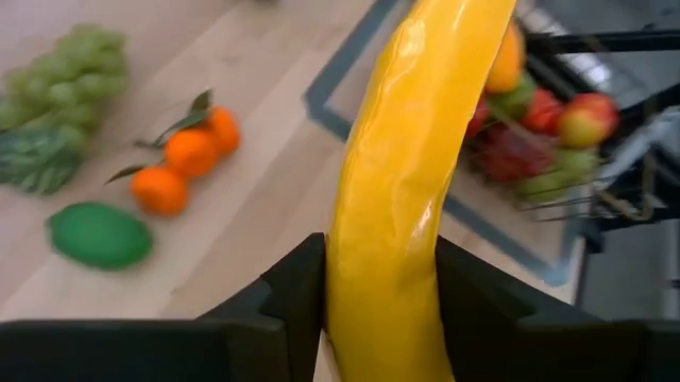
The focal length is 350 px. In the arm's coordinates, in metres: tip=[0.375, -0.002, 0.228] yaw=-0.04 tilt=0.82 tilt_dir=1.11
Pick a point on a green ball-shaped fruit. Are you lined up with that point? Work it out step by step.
Green ball-shaped fruit: pixel (102, 238)
Where the gripper would land if it went straight down: (374, 254)
Gap right in the picture ≈ -0.116 m
Gap up in the picture ≈ 0.038 m
Picture right, in the arm's axes = (cos(yaw), sin(yaw)) = (cos(-0.04), sin(-0.04)) = (0.999, -0.040)
Picture up, in the arm's axes = (-sin(yaw), cos(yaw)) = (0.040, 0.999)
Move = gap right × picture right + gap up × picture up = -0.116 × (0.999, -0.040) + 0.038 × (0.040, 0.999) = (-0.114, 0.043) m
Goal = tip + move = (0.375, -0.002) + (-0.114, 0.043) = (0.261, 0.041) m
Distance to move = √((-0.114)² + 0.043²) = 0.122 m
Lined up (within 0.02 m)? 0.122 ≥ 0.02, so no
